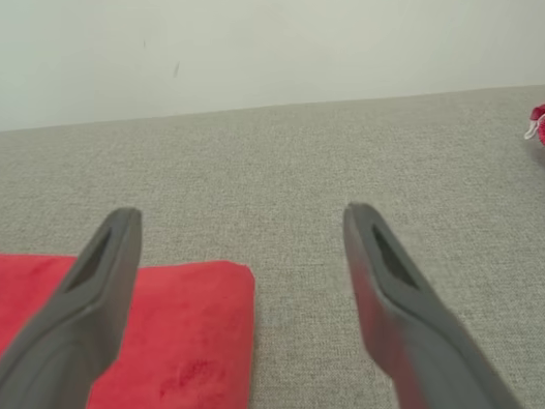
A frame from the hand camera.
Depth to the surface at x=346, y=380, please. Answer in inches. Number only. 8.3
I want the one farther from the camera, the surface at x=400, y=121 or the surface at x=489, y=92. surface at x=489, y=92
Tell me the distance between the camera and the surface at x=384, y=184. Answer in inches. Number only. 12.7
What is the Euclidean distance between the surface at x=400, y=121 and the surface at x=10, y=149, in inches? Number only. 13.0
How do the surface at x=278, y=144 and the surface at x=101, y=111 compare, which is closer to the camera? surface at x=278, y=144
Distance of the surface at x=489, y=92 relative to the surface at x=346, y=380, in inches? Number only. 14.2
How far from the camera would you say the surface at x=10, y=149 is, in inches? Number only. 17.1
